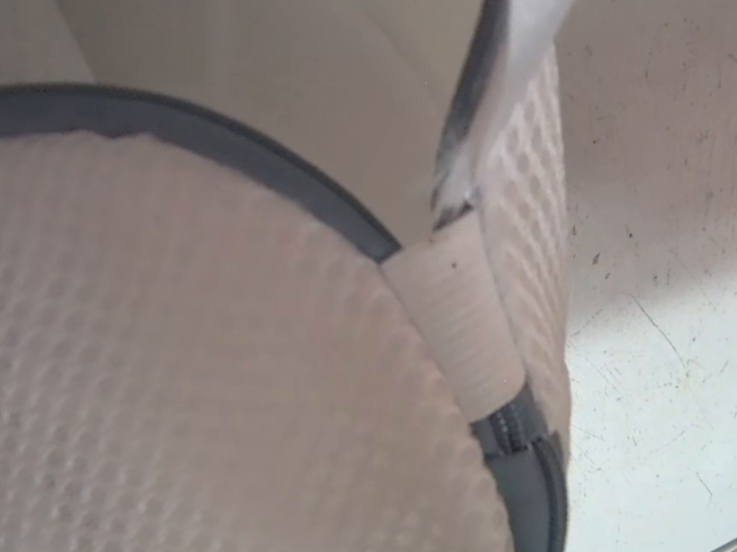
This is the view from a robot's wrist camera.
Q1. Depth ordering question: the spot at (x=724, y=458) in front of the spot at (x=532, y=531) relative to the camera? Return a boolean.
A1. false

Q2. Need to know if the spot at (x=705, y=22) is further from the camera than the spot at (x=13, y=425). Return a boolean.
A2. true

Q3. Distance of the spot at (x=13, y=425) relative to the spot at (x=34, y=359)? Measure in cm. Just the number.
A3. 1.2

Q4. Check whether the spot at (x=534, y=521) lies at a greater depth than the spot at (x=724, y=79). Return a boolean.
A4. false

